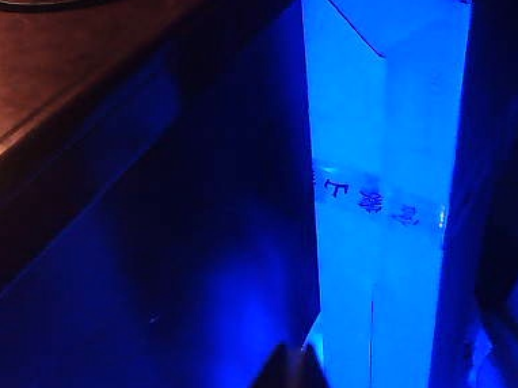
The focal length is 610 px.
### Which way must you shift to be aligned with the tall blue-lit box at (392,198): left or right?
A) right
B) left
A)

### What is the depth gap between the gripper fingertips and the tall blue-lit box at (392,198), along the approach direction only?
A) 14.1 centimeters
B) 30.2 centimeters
B)

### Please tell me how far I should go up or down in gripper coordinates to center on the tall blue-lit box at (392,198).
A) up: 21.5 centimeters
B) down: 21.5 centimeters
B)

